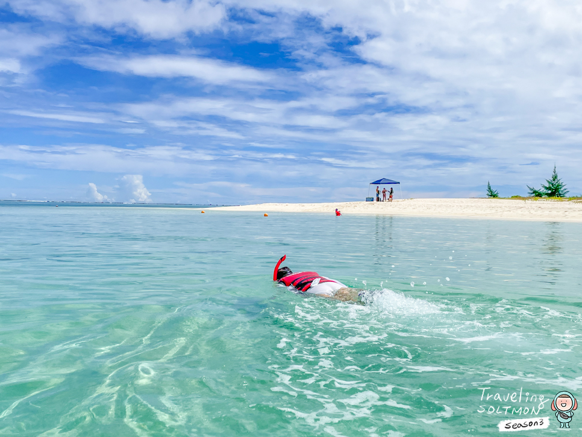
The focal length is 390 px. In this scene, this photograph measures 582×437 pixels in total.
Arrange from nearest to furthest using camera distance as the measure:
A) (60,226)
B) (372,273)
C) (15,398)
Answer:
(15,398), (372,273), (60,226)

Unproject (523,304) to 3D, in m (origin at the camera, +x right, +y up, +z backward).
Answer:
(4.73, -1.74, -7.91)

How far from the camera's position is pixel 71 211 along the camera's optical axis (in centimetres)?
6122

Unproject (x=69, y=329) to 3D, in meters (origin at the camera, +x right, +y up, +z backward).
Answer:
(-3.57, -1.79, -6.28)

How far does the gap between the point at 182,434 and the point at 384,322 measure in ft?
13.5

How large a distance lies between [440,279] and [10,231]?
82.2ft

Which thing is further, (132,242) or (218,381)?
(132,242)

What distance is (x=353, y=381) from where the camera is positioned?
457 centimetres

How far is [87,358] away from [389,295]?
524 centimetres

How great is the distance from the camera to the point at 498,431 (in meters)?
3.55

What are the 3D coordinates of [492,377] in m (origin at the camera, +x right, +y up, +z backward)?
(2.41, -1.89, -4.66)

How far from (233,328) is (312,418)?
9.32 ft

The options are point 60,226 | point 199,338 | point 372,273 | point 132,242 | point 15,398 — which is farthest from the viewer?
point 60,226

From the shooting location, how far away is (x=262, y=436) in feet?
11.6

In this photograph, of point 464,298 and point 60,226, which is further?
point 60,226

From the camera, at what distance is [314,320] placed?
6.86m

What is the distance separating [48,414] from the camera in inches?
153

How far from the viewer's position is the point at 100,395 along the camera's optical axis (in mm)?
4234

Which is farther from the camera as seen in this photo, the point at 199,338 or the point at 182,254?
the point at 182,254

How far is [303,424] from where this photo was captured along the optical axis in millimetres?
3738

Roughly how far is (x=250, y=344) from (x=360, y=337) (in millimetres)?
1683

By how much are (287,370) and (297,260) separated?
889cm

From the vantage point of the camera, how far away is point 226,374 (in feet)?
15.5
